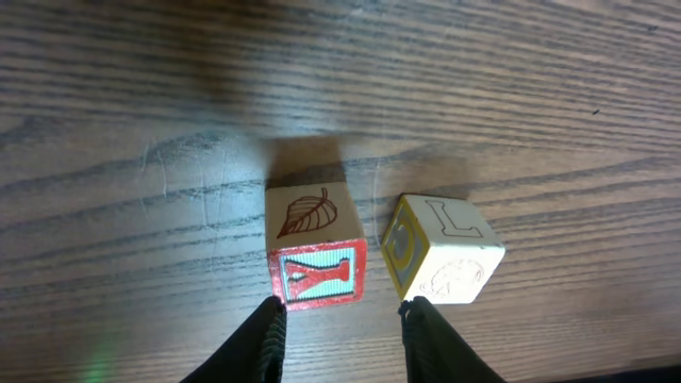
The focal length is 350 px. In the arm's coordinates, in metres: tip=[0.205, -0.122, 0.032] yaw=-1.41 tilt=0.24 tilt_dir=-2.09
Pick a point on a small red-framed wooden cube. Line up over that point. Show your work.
Small red-framed wooden cube: at (317, 255)
Spot straight below the gripper: (329, 273)
Error right in the picture ≈ -0.004 m
Error up in the picture ≈ 0.009 m
Picture right, in the arm's axes = (cos(yaw), sin(yaw)) = (cos(-1.41), sin(-1.41)) = (0.160, -0.987)
Picture up, in the arm's axes = (-sin(yaw), cos(yaw)) = (0.987, 0.160)
Move = error right * picture right + error up * picture up = -0.004 * (0.160, -0.987) + 0.009 * (0.987, 0.160) = (0.008, 0.005) m
Target = tip + move = (0.205, -0.122) + (0.008, 0.005) = (0.213, -0.117) m
Distance to move = sqrt(0.008^2 + 0.005^2) = 0.009 m
Lined up to begin with (within 0.02 m)? 0.009 < 0.02, so yes
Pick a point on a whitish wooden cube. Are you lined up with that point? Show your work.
Whitish wooden cube: at (447, 255)
Spot straight below the gripper: (329, 273)
Error right in the picture ≈ 0.040 m
Error up in the picture ≈ 0.001 m
Picture right, in the arm's axes = (cos(yaw), sin(yaw)) = (cos(-1.41), sin(-1.41)) = (0.160, -0.987)
Picture up, in the arm's axes = (-sin(yaw), cos(yaw)) = (0.987, 0.160)
Move = error right * picture right + error up * picture up = 0.040 * (0.160, -0.987) + 0.001 * (0.987, 0.160) = (0.007, -0.039) m
Target = tip + move = (0.205, -0.122) + (0.007, -0.039) = (0.212, -0.161) m
Distance to move = sqrt(0.007^2 + (-0.039)^2) = 0.040 m
Lined up (within 0.02 m)? 0.040 >= 0.02, so no
